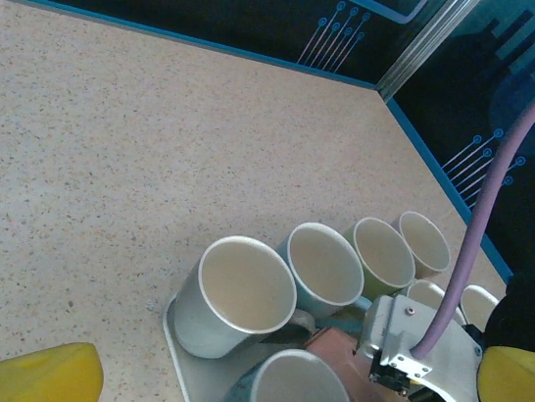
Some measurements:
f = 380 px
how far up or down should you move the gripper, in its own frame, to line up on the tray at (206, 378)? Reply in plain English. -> For the arm to point straight at the tray at (206, 378), its up/down shift in the gripper's own frame is 0.196 meters down.
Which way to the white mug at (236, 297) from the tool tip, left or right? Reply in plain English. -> For alignment with the white mug at (236, 297), the direction of travel is left.
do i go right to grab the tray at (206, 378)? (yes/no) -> no
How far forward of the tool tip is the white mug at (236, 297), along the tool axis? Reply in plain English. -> In the gripper's forward direction, the gap from the tips to the white mug at (236, 297) measures 0.189 meters.
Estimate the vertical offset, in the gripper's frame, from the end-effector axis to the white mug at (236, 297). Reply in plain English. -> For the arm to point straight at the white mug at (236, 297), its up/down shift in the tool frame is 0.125 meters down.
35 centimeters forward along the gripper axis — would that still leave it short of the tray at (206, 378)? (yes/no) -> no
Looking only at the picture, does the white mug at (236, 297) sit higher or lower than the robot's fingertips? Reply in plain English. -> The white mug at (236, 297) is higher in the picture.
